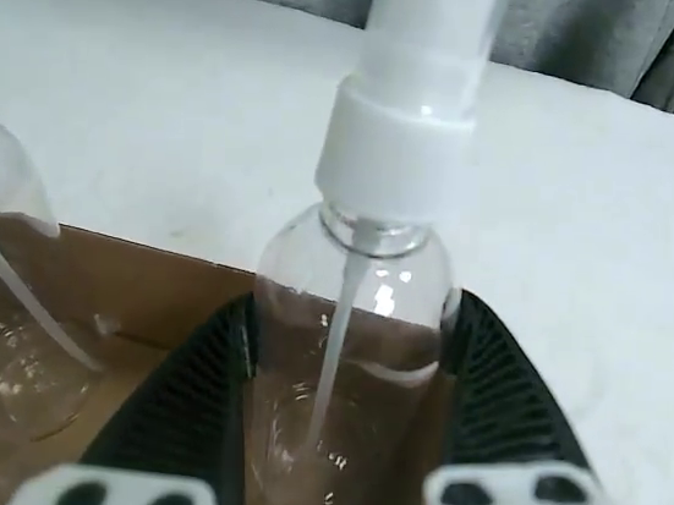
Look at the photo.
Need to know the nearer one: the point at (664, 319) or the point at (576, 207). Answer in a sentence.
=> Depth-wise, of the point at (664, 319) and the point at (576, 207), the nearer is the point at (664, 319).
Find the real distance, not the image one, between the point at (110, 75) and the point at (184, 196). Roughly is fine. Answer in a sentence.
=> The distance of the point at (110, 75) from the point at (184, 196) is about 9cm.
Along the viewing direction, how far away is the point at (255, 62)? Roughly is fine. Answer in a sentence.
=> In this image, the depth of the point at (255, 62) is roughly 32cm.
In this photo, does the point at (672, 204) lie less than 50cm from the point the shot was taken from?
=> Yes.
